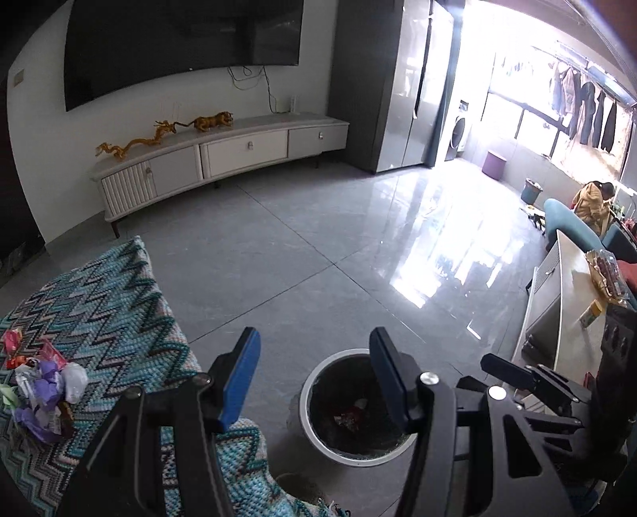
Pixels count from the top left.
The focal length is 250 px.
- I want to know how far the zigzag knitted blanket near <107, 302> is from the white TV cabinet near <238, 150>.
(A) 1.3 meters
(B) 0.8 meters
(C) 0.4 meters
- (A) 1.3 meters
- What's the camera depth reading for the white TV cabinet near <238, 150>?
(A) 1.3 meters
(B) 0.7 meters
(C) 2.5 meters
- (A) 1.3 meters
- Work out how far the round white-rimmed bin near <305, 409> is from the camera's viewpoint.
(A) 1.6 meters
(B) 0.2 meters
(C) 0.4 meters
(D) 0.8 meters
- (C) 0.4 meters
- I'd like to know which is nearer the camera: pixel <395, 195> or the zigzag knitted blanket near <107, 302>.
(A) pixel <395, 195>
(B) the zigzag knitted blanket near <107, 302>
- (B) the zigzag knitted blanket near <107, 302>
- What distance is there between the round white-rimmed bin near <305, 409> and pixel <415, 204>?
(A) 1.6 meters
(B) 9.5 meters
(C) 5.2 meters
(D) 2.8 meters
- (A) 1.6 meters
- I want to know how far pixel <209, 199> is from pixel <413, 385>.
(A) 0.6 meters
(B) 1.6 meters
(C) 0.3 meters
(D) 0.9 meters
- (B) 1.6 meters
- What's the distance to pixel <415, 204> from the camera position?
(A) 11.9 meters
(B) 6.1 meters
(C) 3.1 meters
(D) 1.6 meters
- (D) 1.6 meters
